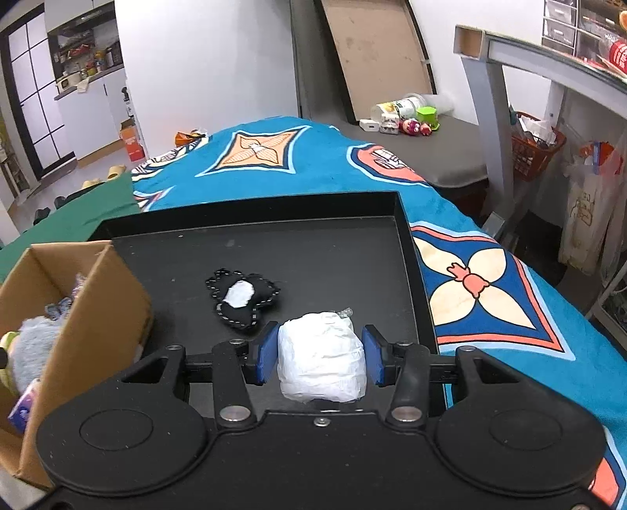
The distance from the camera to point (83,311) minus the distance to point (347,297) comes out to -11 cm.
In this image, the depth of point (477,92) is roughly 30 cm.
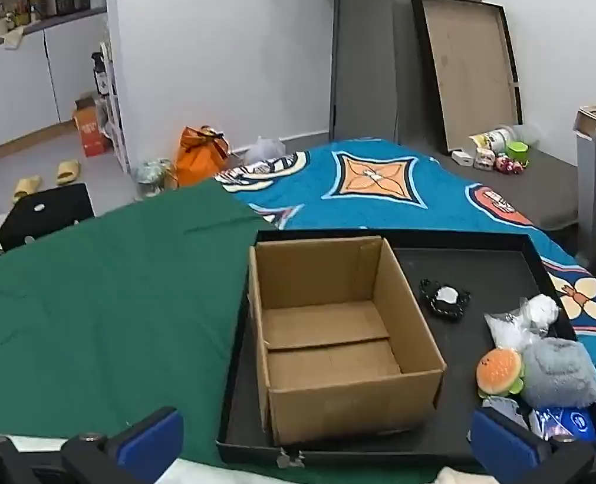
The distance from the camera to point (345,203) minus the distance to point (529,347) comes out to 33 cm.
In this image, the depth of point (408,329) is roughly 41 cm.
